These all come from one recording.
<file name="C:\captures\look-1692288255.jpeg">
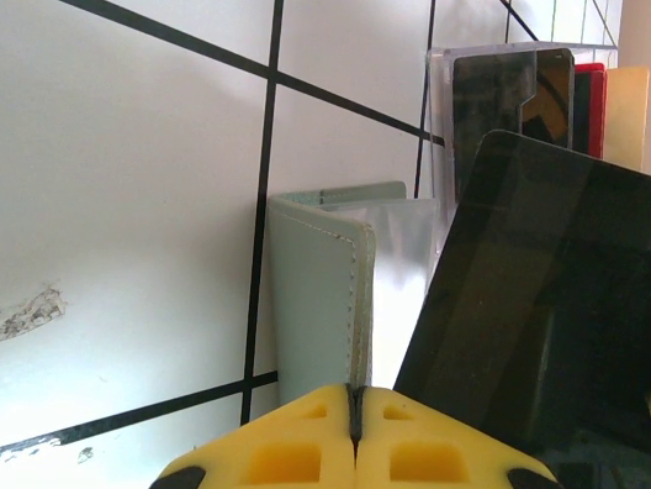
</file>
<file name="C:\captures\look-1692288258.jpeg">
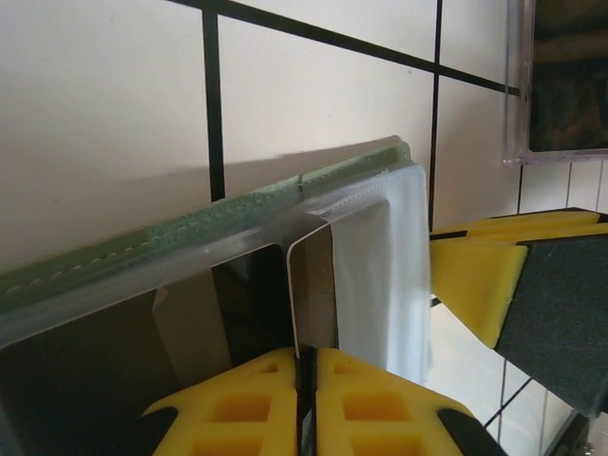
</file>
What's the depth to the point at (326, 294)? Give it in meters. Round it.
approximately 0.11 m
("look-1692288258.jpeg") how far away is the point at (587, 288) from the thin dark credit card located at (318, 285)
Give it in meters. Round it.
approximately 0.08 m
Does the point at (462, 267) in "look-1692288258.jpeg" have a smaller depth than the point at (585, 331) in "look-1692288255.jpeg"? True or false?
false
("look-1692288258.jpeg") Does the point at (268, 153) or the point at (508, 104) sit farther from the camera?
the point at (508, 104)
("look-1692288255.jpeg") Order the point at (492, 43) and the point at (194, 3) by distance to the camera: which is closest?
the point at (194, 3)
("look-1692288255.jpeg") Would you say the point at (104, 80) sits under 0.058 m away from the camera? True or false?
false
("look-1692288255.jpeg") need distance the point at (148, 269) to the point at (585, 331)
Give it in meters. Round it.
approximately 0.10 m
